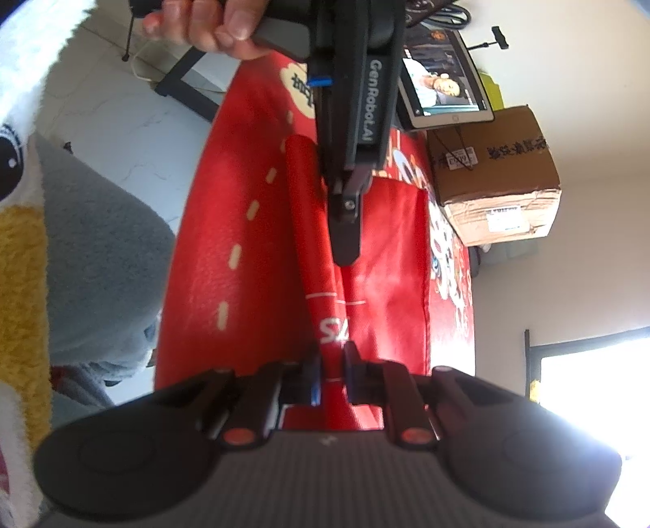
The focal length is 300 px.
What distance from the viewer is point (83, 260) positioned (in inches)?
7.70

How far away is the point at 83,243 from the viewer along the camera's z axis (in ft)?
0.64

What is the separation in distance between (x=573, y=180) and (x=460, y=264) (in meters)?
1.30

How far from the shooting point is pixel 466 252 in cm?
78.3

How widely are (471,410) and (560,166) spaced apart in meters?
1.70

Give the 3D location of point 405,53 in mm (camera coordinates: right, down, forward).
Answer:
(129, -379, 388)

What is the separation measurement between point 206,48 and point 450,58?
1.567 feet

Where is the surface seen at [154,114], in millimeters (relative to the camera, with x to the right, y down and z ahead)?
(-573, -542, 762)

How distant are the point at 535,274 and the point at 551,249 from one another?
0.562ft

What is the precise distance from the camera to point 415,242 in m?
0.23

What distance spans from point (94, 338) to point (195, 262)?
0.745ft

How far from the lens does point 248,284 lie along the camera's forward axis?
0.450 ft

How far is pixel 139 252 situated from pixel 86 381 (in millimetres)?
283

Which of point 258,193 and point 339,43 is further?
point 258,193

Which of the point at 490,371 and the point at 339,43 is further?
the point at 490,371

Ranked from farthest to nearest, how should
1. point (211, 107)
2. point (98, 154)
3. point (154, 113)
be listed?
1. point (211, 107)
2. point (154, 113)
3. point (98, 154)

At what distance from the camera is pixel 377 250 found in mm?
208

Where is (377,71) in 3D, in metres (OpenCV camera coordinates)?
(0.018, -0.078, 0.092)

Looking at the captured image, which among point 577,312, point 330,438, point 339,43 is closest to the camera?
point 330,438

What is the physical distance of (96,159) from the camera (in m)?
0.61

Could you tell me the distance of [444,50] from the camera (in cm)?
39.1

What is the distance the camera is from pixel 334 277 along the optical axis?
167 mm
